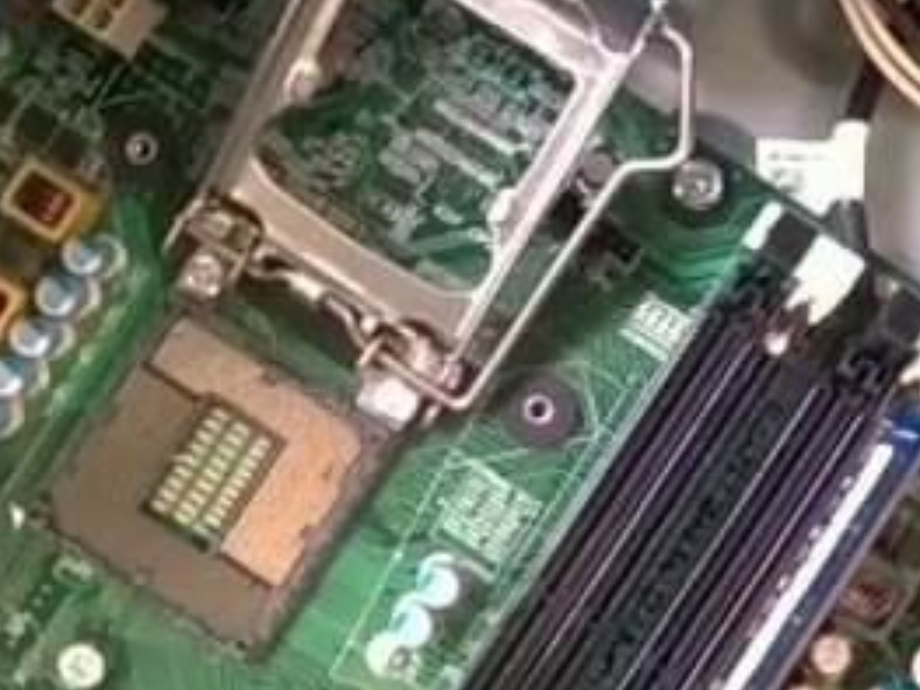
the processor socket physical width (inches): 1.6
